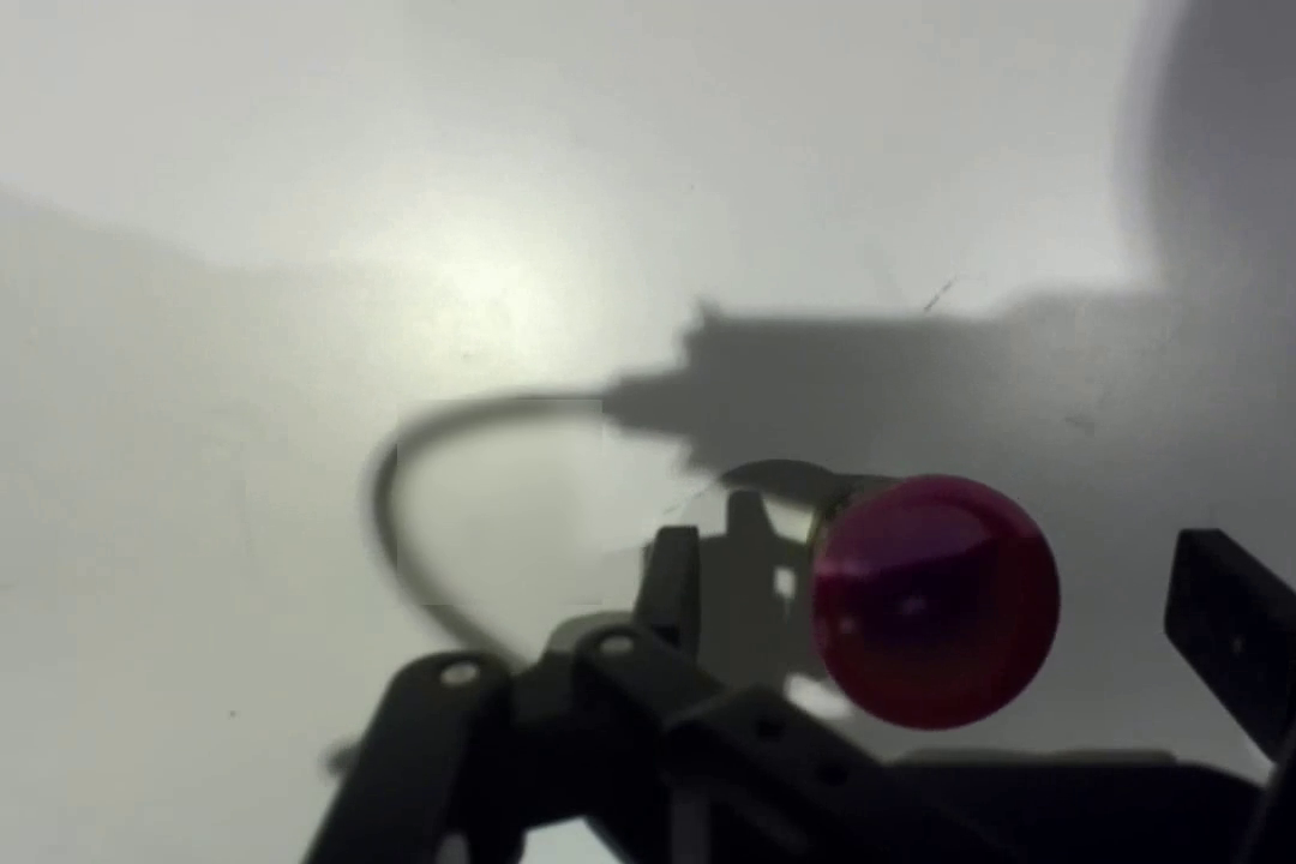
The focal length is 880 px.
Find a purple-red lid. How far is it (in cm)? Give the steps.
Location: (948, 635)
Opposite edges: (935, 475), (935, 729)
Size in pixels = 729 - 475 = 254 px
Real size: about 5.3 cm
Depth = focal length * real size / size in pixels = 880 * 5.3 / 254 = 18.4 cm
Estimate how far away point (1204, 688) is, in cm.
24.5
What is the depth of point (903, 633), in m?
0.183
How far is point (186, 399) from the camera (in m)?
0.210
